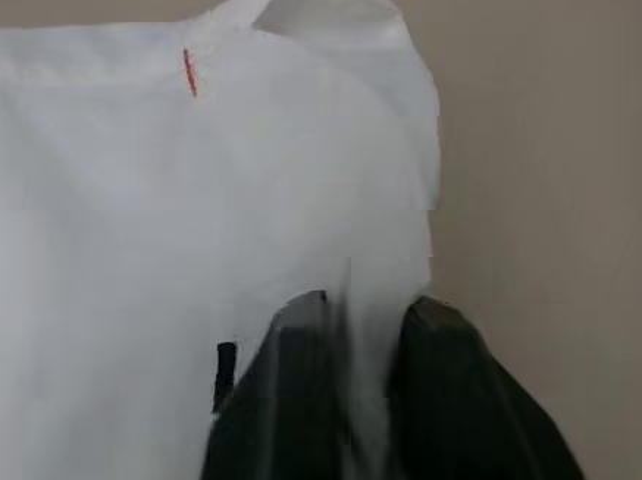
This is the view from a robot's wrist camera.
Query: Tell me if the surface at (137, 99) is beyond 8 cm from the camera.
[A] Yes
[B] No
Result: [A]
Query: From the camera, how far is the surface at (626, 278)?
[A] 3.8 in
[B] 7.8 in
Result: [A]
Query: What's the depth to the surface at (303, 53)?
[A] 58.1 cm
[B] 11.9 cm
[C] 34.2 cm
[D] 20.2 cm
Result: [B]
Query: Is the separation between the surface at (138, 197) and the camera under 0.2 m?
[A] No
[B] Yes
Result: [B]
